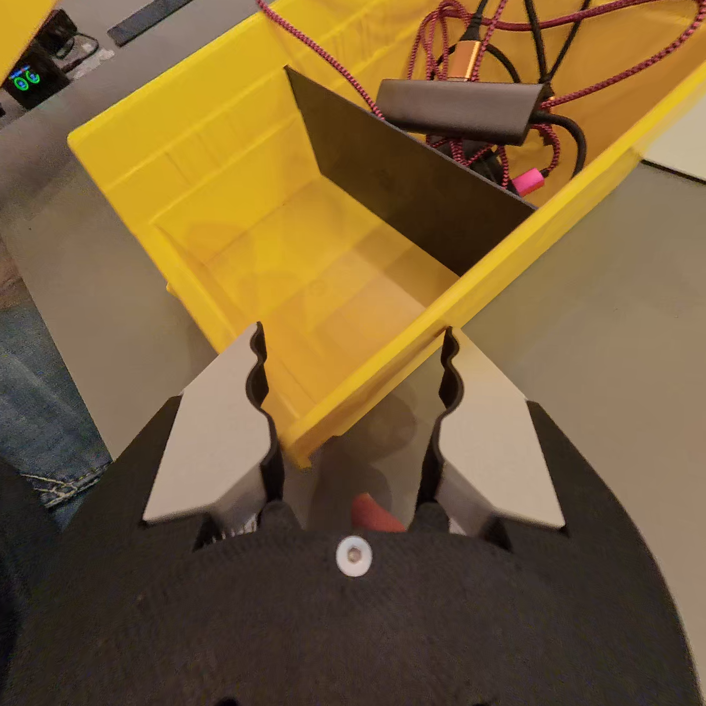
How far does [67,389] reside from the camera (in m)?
0.255

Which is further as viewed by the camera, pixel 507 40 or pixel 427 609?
pixel 507 40

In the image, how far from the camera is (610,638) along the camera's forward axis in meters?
0.044

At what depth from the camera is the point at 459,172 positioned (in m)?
0.142

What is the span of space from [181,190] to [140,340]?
11.6 cm

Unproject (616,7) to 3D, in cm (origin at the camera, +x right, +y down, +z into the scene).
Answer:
(14.3, -18.8, 16.1)

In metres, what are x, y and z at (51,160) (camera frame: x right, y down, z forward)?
(-0.355, -0.227, 0.349)

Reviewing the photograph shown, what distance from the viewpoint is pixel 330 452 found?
0.178 m

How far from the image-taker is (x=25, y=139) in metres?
0.377

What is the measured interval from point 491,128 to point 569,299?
111 millimetres

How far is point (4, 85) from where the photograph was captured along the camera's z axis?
398 millimetres

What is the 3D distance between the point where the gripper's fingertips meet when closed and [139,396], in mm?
173

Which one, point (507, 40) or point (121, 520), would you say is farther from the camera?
point (507, 40)

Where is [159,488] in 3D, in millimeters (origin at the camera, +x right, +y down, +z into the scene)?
(-41, 29, 63)

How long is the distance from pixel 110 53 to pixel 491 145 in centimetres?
60.8

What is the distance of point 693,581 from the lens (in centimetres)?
13.2

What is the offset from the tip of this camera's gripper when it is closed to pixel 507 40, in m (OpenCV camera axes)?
(0.105, -0.198, 0.050)

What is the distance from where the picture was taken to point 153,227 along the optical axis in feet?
0.645

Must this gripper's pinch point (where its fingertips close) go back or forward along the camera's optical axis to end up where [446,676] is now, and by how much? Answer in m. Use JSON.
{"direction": "back", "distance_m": 0.114}

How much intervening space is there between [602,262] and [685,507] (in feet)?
0.467

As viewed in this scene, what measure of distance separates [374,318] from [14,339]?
33.3 cm

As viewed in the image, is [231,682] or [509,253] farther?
[509,253]

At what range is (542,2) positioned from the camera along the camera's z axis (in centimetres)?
18.1

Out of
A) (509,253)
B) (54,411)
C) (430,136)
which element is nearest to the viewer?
(509,253)

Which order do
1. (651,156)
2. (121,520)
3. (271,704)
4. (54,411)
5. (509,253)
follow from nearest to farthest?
(271,704) < (121,520) < (509,253) < (651,156) < (54,411)

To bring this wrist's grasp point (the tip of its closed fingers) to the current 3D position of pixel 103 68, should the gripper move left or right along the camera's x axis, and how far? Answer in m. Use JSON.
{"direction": "left", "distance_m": 0.349}
